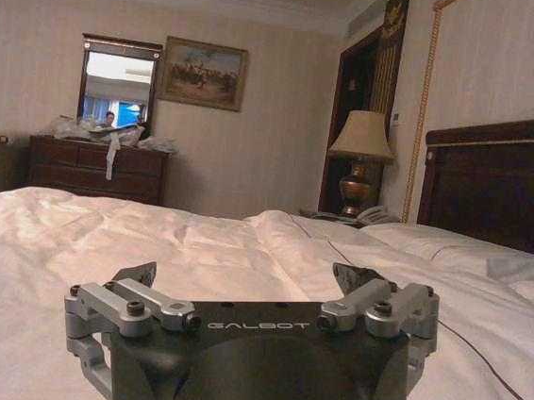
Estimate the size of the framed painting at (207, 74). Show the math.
Physical size ~ 80.2 cm
Endpoints: (164, 67), (243, 80)
Apparent size = sqrt((243 - 164)**2 + (80 - 67)**2) = 80 px
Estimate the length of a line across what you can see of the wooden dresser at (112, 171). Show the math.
Physical size ~ 115.2 cm
Endpoints: (30, 160), (165, 179)
Apparent size = sqrt((165 - 30)**2 + (179 - 160)**2) = 136 px
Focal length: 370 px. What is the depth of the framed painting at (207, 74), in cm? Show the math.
Depth = focal length * physical size / apparent size = 370 * 80.2 / 80 = 370.9 cm
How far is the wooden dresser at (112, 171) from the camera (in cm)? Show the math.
Depth = focal length * physical size / apparent size = 370 * 115.2 / 136 = 313.4 cm
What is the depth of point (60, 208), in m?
1.440
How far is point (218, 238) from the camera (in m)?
1.278
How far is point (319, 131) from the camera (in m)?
3.879
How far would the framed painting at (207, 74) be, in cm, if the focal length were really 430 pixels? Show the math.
Depth = focal length * physical size / apparent size = 430 * 80.2 / 80 = 431.1 cm
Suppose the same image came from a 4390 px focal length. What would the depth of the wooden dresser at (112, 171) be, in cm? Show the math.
Depth = focal length * physical size / apparent size = 4390 * 115.2 / 136 = 3718.6 cm
